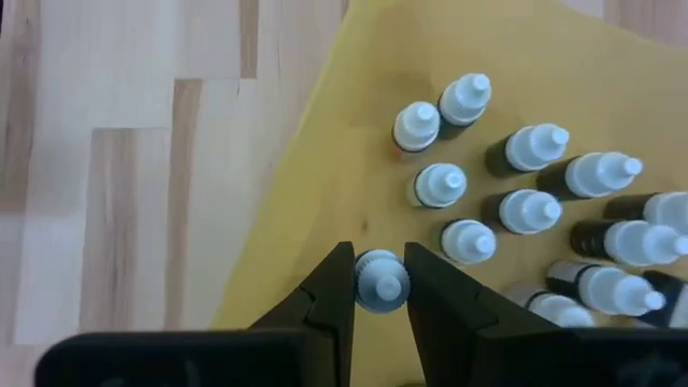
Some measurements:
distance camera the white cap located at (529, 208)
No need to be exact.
0.13 m
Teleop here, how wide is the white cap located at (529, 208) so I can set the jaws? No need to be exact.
0.02 m
